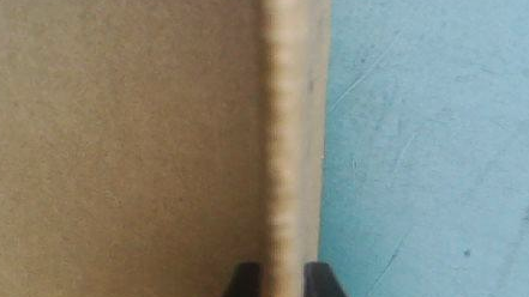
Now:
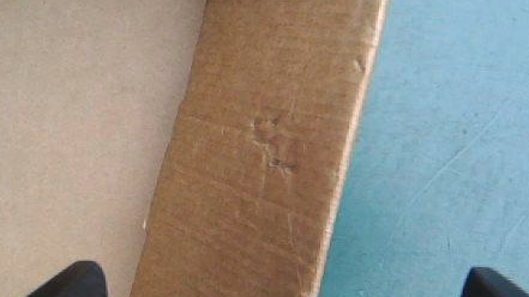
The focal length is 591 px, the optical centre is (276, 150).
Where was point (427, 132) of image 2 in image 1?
[330, 62]
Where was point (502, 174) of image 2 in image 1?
[396, 96]
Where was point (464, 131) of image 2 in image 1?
[362, 60]
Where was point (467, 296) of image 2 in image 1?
on the gripper
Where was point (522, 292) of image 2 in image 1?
on the gripper
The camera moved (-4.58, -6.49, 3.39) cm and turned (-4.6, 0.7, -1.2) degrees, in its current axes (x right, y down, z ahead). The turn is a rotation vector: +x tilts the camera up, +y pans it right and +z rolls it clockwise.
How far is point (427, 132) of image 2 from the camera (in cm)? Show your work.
Same point in image 1: (330, 62)
Lens distortion: small
Corrected for the turn = (330, 62) rotated by (4.6, -0.7, 1.2) degrees = (326, 14)
Shift in y = 14 - 132 = -118 px
Pixels from centre = 14 - 150 = -136 px
Depth = (focal length × move down - pixels from centre × move ahead) / shift = (591 × (-6.49) - (-136) × 3.39) / (-118) = (-3835.59 - (-461.04)) / (-118) = -3374.55 / (-118) = 28.6 cm
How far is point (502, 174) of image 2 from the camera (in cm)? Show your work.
Same point in image 1: (396, 96)
Lens distortion: small
Corrected for the turn = (396, 96) rotated by (4.6, -0.7, 1.2) degrees = (391, 50)
Shift in y = 50 - 174 = -124 px
Pixels from centre = 50 - 150 = -100 px
Depth = (focal length × move down - pixels from centre × move ahead) / shift = (591 × (-6.49) - (-100) × 3.39) / (-124) = (-3835.59 - (-339)) / (-124) = -3496.59 / (-124) = 28.2 cm
